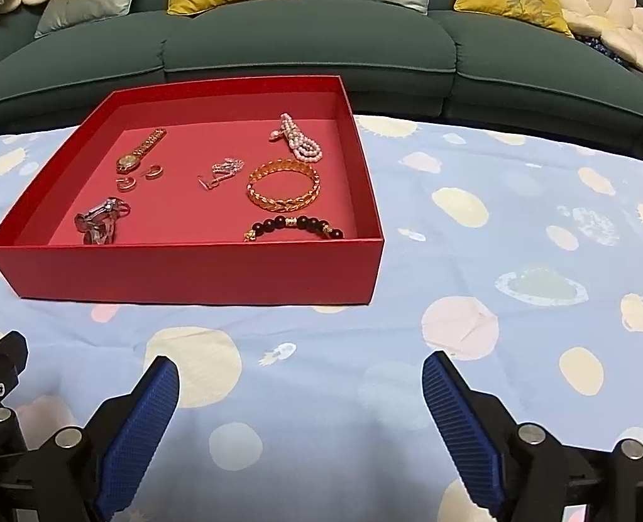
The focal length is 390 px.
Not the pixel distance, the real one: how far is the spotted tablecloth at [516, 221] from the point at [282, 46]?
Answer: 71.1 centimeters
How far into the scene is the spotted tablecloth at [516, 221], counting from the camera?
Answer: 28.0 centimeters
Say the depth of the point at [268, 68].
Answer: 79.2 centimeters
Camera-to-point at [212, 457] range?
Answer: 15.5 centimeters
